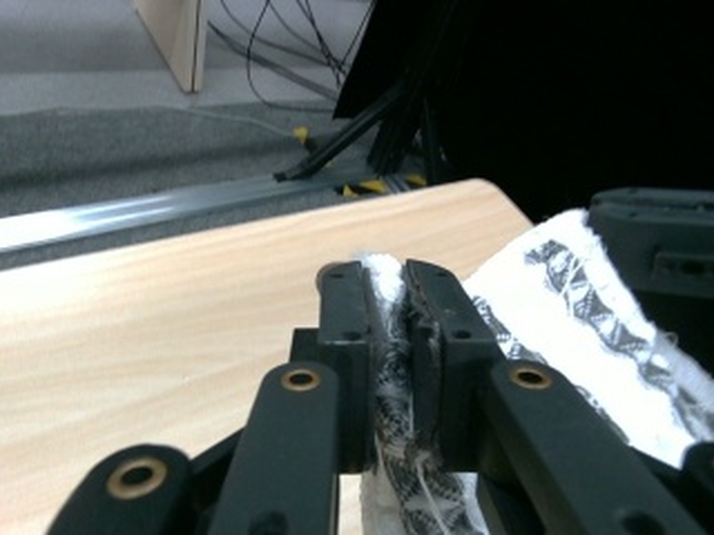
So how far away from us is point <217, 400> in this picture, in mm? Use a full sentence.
The camera is separated from point <217, 400> by 298 mm.

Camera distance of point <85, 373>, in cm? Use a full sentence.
In camera coordinates, point <85, 373> has a depth of 28.3 cm.

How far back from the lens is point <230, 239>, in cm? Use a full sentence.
Point <230, 239> has a depth from the camera of 38.3 cm.

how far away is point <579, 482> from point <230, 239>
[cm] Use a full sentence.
The vector from point <230, 239> to point <579, 482> has a length of 35.7 cm.

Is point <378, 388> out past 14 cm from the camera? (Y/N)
N

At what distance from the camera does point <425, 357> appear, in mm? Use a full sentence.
The depth of point <425, 357> is 80 mm.

